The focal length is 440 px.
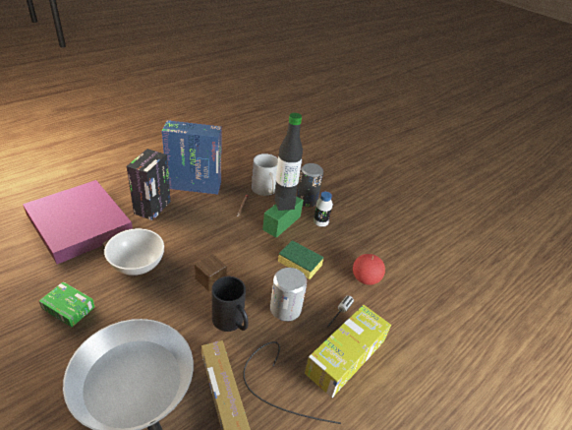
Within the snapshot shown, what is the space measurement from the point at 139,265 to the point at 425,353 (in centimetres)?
71.5

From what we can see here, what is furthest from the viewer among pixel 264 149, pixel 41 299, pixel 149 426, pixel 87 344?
pixel 264 149

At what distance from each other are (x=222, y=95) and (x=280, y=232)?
863 millimetres

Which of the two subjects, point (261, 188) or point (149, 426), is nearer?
point (149, 426)

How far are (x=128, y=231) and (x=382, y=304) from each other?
0.667m

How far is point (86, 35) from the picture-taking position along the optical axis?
7.249 feet

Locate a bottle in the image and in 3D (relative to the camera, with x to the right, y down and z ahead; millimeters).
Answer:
(322,210), at (104, -14, 1259)

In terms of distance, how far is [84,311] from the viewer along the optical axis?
97.2 cm

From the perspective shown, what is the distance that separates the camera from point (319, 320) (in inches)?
41.07

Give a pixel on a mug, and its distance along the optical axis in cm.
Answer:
(263, 175), 133.1 cm

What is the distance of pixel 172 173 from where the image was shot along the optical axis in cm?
131.7

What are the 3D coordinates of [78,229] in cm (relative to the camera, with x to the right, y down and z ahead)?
(-53.4, 3.8, 112.6)

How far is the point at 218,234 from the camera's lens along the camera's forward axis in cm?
122.6

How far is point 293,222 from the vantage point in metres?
1.294

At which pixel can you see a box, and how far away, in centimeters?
[346, 350], 91.1 centimeters

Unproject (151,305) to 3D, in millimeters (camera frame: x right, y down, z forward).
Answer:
(-312, 210, 1023)

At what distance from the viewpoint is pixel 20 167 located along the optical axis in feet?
4.453

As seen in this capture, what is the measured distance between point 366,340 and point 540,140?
4.569 ft

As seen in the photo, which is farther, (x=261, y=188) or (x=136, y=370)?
(x=261, y=188)

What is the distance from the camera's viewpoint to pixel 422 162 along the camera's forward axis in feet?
5.327

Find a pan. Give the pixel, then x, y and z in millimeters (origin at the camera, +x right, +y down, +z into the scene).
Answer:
[129,379], at (-314, 328, 877)
